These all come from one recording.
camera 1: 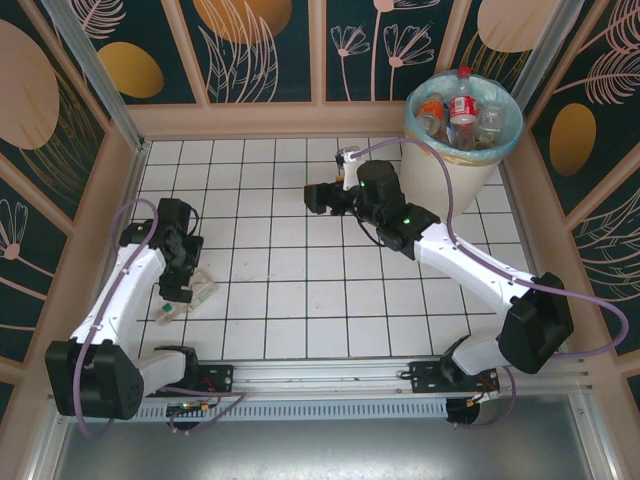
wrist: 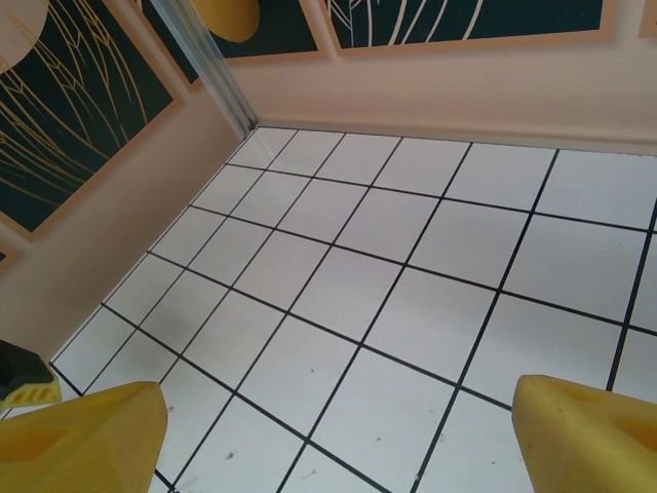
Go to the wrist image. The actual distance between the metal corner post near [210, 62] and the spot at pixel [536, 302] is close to 643 mm.
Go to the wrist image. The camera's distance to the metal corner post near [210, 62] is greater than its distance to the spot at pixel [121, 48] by 94 mm.
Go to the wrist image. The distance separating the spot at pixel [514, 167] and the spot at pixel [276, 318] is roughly 322 mm.
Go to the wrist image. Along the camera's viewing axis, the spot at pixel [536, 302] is 361 mm out.
